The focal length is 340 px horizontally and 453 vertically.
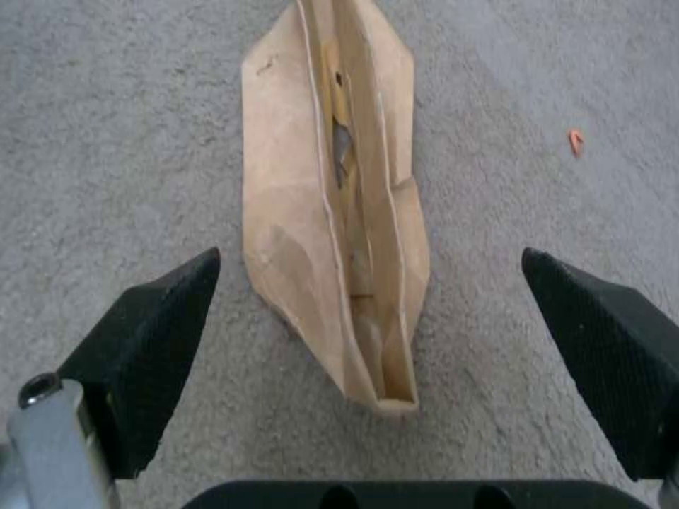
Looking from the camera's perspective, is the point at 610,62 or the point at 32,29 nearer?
the point at 32,29

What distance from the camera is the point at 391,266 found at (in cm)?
14.4

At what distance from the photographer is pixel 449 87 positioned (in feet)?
0.75

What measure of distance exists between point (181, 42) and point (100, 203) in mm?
82

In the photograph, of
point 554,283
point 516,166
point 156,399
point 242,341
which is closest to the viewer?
point 156,399

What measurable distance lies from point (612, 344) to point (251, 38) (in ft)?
0.67

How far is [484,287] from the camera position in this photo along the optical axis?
0.19 meters

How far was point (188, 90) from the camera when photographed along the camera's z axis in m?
0.18

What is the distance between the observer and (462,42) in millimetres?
247

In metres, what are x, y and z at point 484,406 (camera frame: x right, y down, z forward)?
(0.069, 0.056, 0.169)

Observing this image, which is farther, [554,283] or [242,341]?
[242,341]

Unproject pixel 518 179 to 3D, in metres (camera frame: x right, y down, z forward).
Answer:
(0.110, -0.035, 0.216)

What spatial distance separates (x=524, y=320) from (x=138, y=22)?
24.5 centimetres

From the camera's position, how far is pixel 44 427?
60 mm

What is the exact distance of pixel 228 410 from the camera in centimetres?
14.6

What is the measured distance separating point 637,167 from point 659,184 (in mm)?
17

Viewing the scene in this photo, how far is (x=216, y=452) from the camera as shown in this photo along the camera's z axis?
140 mm
